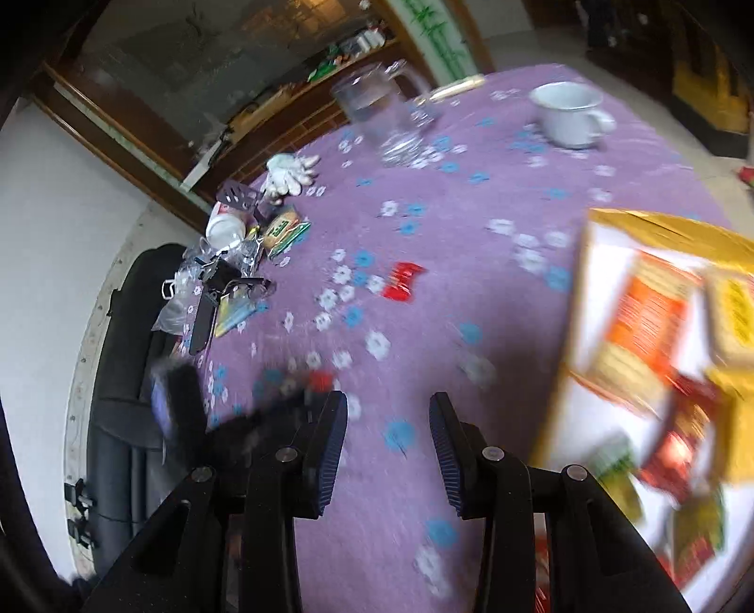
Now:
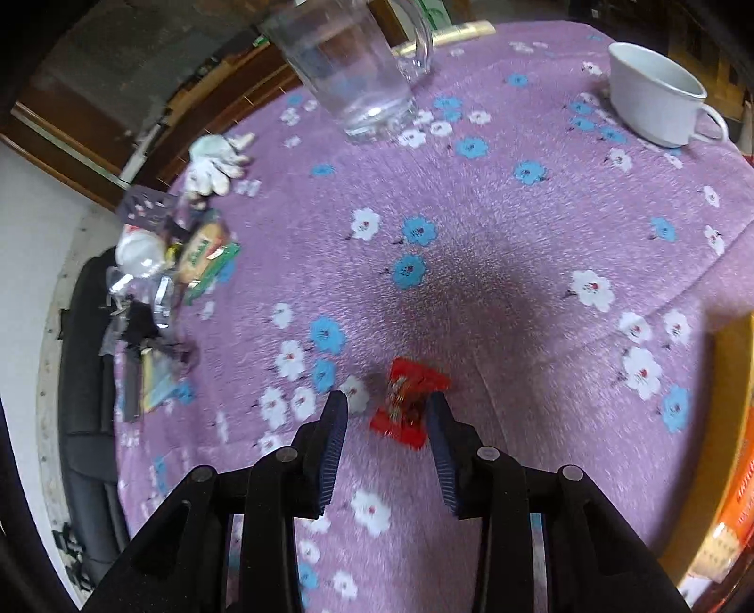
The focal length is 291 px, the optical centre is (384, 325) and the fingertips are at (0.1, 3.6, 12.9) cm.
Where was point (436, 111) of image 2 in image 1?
[435, 146]
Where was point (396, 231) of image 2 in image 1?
[405, 210]
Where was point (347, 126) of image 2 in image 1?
[382, 155]
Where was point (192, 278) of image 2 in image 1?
[274, 243]
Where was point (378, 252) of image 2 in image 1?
[395, 221]
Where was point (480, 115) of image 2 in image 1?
[461, 147]
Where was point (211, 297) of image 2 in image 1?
[287, 254]
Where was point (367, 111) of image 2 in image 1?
[394, 147]
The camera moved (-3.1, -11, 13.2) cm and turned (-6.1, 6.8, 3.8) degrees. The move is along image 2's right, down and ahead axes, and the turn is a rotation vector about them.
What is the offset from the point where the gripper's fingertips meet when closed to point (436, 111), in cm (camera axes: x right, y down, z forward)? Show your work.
Match in image 1: (435, 146)
Lens distortion: large, but it mostly cancels out here
With the camera's turn undone = (435, 146) rotated by (6.1, -6.8, -3.8) degrees = (389, 101)
Shift in x = 389 - 436 = -47 px
Pixels from centre = 389 - 384 = 5 px
Depth = (focal length × move right - pixels from centre × move ahead) / shift = (291 × (-3.1) - 5 × 13.2) / (-47) = (-902.1 - 66) / (-47) = -968.1 / (-47) = 20.6 cm
Right of the camera ≈ 4.6 cm
Down from the camera ≈ -19.1 cm
From the fingertips = (right, down, depth) - fingertips = (4.6, -19.1, 20.6) - (0.1, 3.6, 12.9) = (4.5, -22.7, 7.7) cm
Between the fingers? no
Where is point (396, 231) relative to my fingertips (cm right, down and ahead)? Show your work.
Match in image 1: (405, 210)
Lens distortion: too large to triangulate
Depth by eye ≈ 18.1 cm
Right of the camera ≈ 0.7 cm
Down from the camera ≈ -6.1 cm
From the fingertips = (right, down, depth) - fingertips = (0.7, -6.1, 18.1) - (0.1, 3.6, 12.9) = (0.6, -9.7, 5.2) cm
Between the fingers? no
